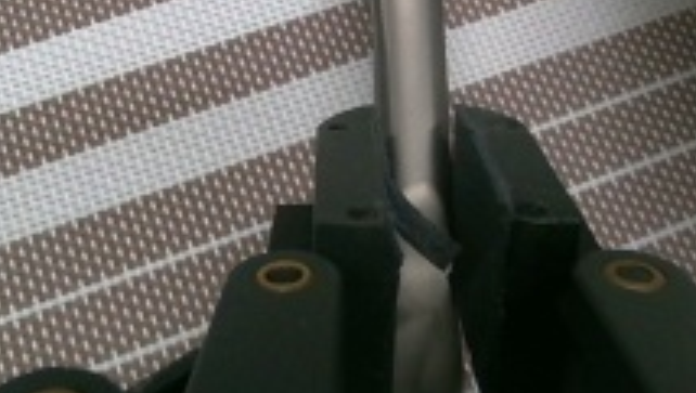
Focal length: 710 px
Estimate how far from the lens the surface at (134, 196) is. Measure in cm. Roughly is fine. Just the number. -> 12
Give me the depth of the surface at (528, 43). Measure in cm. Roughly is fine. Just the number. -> 13
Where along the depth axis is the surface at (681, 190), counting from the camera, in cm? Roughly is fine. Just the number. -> 13
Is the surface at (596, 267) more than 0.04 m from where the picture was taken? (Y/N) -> Y
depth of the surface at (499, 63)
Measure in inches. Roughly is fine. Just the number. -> 5
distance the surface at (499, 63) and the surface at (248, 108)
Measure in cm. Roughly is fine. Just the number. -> 5
